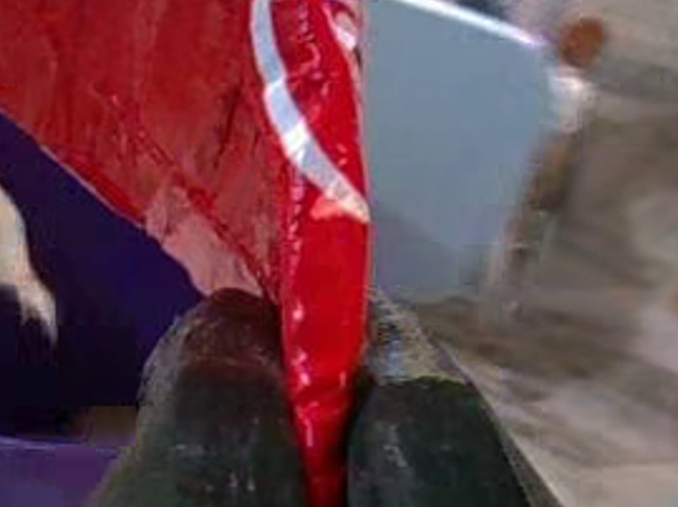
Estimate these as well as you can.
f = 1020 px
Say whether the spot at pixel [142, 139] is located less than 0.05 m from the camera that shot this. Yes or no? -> No.
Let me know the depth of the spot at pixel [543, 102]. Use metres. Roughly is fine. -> 0.60 m.
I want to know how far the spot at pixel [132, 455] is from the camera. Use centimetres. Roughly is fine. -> 7 cm.
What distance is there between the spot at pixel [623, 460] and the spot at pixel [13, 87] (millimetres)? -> 1151 mm.
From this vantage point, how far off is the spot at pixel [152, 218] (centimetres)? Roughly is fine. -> 13 cm.
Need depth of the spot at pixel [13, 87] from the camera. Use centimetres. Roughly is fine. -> 14 cm.
